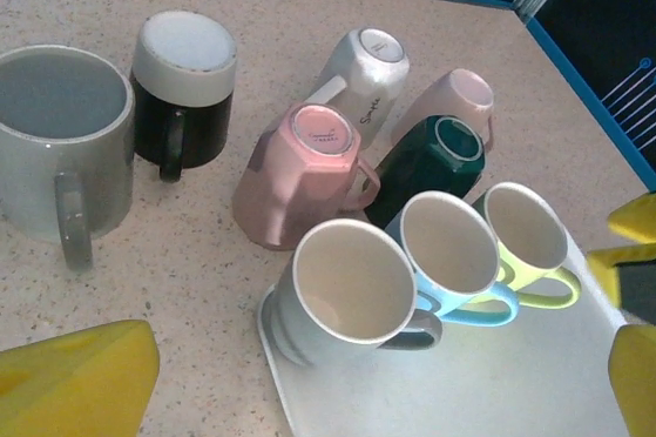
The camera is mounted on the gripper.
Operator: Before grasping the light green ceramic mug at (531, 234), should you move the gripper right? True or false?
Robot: True
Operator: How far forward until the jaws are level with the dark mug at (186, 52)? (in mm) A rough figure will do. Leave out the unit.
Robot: 260
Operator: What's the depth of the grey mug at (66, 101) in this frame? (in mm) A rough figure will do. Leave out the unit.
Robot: 253
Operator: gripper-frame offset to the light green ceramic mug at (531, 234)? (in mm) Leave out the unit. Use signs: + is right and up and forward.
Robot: [129, -149, 267]
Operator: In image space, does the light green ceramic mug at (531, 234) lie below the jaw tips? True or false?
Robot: False
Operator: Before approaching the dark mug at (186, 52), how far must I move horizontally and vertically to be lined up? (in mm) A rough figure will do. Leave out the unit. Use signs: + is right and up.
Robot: [-141, 7]
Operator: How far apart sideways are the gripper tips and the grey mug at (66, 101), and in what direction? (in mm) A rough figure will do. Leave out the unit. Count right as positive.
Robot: -178
